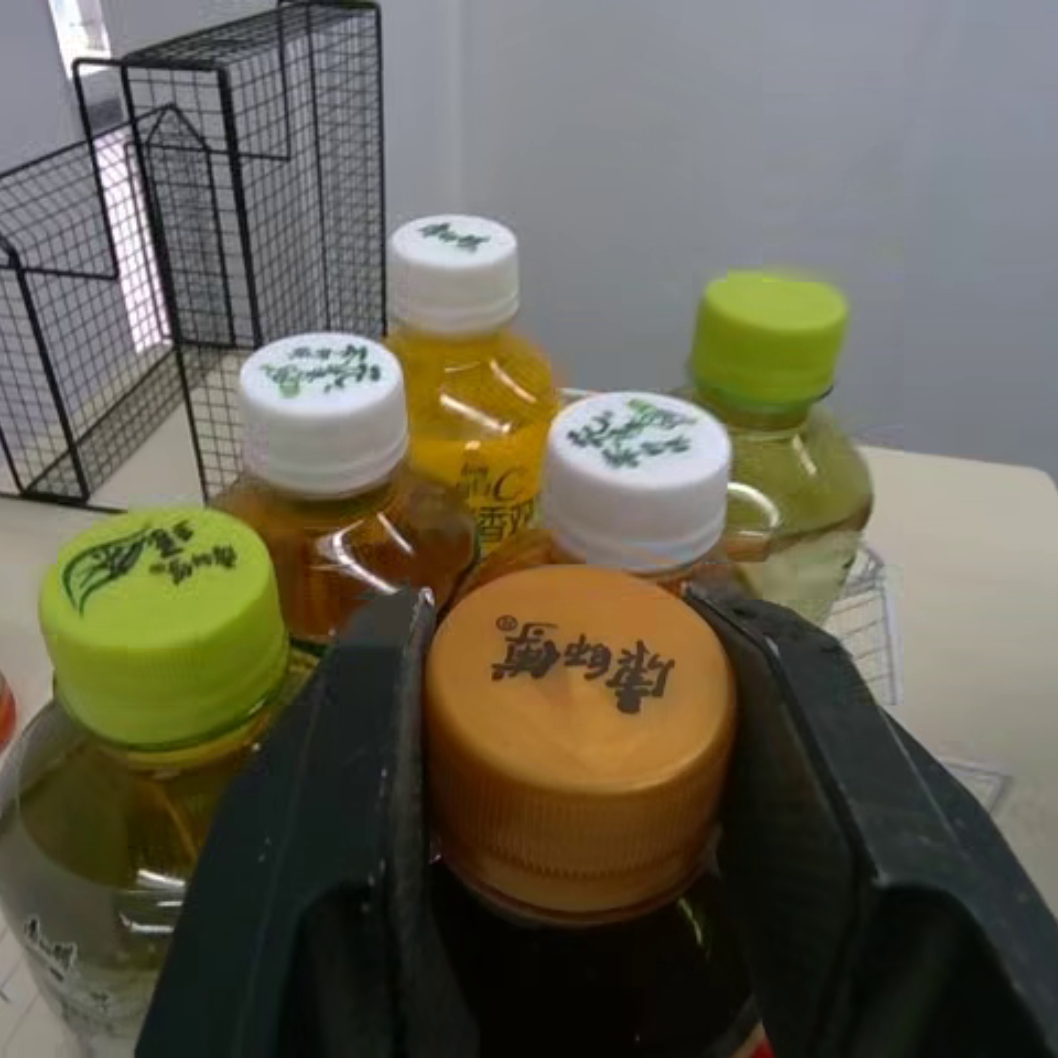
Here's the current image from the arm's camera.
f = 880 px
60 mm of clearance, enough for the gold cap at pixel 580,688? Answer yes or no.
yes
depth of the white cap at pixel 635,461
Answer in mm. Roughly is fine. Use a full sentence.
The camera depth at the white cap at pixel 635,461 is 132 mm.
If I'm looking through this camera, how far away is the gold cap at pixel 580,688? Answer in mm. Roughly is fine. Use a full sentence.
As far as I can tell, the gold cap at pixel 580,688 is 80 mm from the camera.
